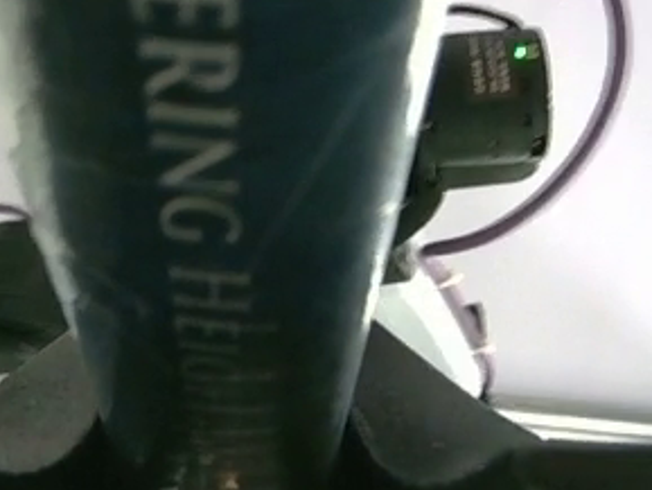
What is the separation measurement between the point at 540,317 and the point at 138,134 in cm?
94.7

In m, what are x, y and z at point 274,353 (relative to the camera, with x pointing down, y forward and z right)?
(0.008, 0.071, -0.004)

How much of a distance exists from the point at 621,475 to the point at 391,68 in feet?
0.085

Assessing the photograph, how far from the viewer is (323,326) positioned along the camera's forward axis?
0.233 feet

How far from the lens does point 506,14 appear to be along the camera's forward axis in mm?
818

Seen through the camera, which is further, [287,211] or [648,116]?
[648,116]

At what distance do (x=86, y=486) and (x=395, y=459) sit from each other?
0.032 m

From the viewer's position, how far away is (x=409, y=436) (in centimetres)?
8.0

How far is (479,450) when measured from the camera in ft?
0.239

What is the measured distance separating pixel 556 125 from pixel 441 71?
1.782 ft

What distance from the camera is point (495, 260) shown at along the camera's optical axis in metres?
0.932

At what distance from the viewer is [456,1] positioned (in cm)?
80.8

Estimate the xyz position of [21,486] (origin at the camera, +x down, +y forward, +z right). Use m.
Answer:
(0.018, 0.065, -0.023)

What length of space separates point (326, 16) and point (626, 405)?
1049 millimetres

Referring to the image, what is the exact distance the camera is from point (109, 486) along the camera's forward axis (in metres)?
0.096

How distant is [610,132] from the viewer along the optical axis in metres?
0.881

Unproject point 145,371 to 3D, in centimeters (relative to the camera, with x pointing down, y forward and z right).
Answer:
(1.0, 7.2, -1.5)

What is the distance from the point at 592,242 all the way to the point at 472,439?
0.896 metres

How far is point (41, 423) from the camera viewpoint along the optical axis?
0.263 ft
